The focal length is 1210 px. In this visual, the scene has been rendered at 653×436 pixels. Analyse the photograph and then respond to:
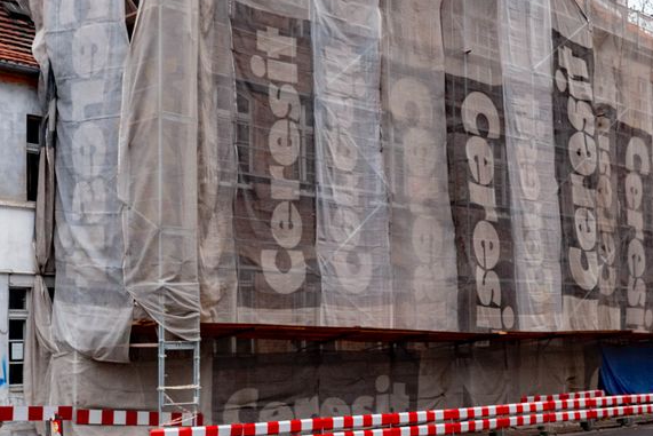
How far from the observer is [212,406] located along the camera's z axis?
19.1m

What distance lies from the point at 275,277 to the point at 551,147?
29.1ft

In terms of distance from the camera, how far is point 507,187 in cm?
2453

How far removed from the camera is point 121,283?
17979mm

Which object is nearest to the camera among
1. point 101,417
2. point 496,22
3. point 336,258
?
point 101,417

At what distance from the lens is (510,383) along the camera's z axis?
25.3 metres

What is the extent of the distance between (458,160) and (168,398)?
7.91 metres

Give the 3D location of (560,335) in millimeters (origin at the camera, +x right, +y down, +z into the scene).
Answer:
(4967, 2484, 25752)

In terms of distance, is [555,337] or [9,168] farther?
[555,337]

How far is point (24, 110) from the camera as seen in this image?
19345 mm

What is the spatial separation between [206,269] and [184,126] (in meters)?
2.20

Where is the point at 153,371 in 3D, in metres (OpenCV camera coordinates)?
(-2.62, 2.32, 18.71)

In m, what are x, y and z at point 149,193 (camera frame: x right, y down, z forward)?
(-2.56, -0.35, 17.61)

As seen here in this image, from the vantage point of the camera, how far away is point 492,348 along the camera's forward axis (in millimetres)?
24847

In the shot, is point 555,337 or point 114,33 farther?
point 555,337

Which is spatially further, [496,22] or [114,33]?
[496,22]

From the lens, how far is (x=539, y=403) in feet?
73.6

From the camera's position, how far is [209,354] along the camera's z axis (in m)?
19.1

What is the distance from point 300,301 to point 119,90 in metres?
4.52

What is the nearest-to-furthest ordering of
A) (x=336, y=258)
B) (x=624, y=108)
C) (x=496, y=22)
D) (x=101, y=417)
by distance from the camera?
(x=101, y=417), (x=336, y=258), (x=496, y=22), (x=624, y=108)

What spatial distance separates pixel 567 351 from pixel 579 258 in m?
2.23

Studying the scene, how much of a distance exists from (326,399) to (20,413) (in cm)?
664

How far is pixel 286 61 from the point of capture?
2018cm
